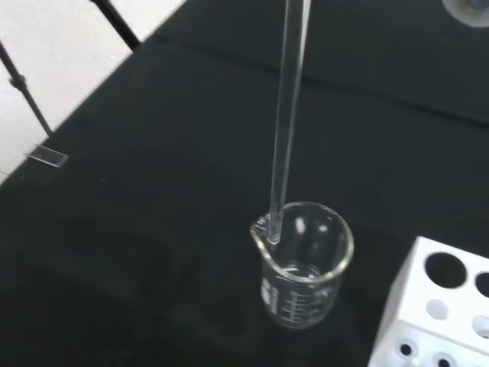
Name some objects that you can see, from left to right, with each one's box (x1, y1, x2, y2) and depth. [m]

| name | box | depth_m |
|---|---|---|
| black metal tripod | [90, 0, 141, 51] | 0.670 |
| clear glass beaker | [251, 202, 354, 329] | 0.420 |

